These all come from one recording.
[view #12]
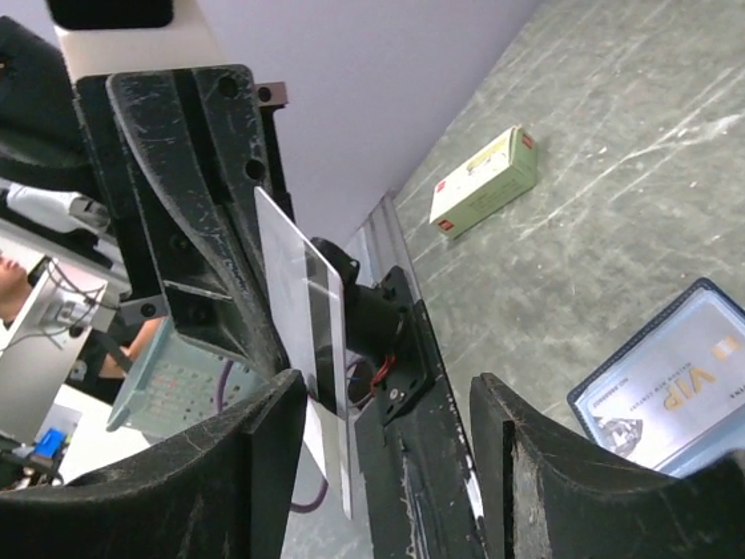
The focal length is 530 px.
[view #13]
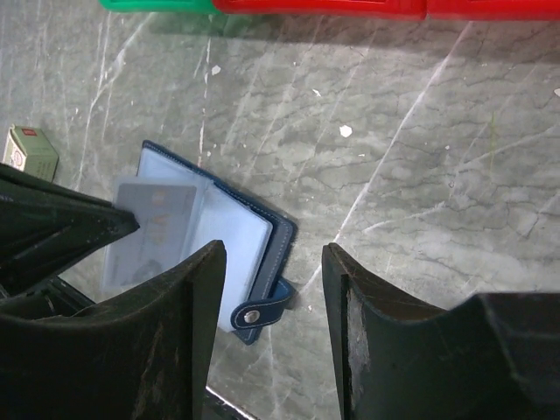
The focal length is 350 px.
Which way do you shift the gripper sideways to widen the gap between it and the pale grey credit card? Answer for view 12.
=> left
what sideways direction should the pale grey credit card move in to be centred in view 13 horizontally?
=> right
